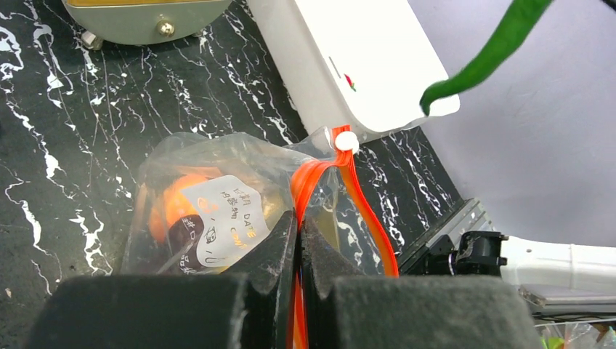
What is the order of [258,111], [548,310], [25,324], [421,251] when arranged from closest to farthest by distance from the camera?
[25,324]
[258,111]
[421,251]
[548,310]

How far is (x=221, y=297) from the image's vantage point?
0.110ft

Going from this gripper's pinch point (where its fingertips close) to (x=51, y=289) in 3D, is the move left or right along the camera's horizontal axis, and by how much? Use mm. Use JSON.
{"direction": "left", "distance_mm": 249}

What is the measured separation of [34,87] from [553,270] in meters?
0.723

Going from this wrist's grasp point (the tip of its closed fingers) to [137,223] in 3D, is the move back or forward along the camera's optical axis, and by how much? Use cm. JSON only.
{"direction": "forward", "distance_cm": 22.0}

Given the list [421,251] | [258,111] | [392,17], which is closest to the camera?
[258,111]

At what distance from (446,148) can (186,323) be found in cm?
84.7

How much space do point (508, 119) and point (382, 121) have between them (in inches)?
15.94

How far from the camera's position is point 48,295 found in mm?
308

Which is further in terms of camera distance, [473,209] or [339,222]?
[473,209]

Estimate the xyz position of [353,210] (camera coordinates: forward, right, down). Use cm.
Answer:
(56.2, 9.1, 5.9)

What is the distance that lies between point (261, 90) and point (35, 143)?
0.325m

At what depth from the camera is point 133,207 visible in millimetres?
376

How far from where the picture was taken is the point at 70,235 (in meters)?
0.334

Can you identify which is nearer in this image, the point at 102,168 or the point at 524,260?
the point at 102,168

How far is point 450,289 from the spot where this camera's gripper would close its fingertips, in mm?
118

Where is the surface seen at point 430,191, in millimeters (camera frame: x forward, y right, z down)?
(708, 289, 32)

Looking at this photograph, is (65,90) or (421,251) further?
(421,251)

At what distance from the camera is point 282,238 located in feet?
0.344

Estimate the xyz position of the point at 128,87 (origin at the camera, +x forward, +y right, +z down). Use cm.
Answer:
(42.4, -23.7, -12.2)

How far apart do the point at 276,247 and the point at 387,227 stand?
531mm

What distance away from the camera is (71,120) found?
0.373 m

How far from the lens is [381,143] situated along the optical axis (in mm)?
672

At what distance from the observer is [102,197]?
1.189ft

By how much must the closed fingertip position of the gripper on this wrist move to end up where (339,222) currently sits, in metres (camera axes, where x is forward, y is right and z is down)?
(0.388, 0.065, 0.057)

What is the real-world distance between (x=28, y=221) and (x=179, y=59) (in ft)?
0.962

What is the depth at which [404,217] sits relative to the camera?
2.068 feet
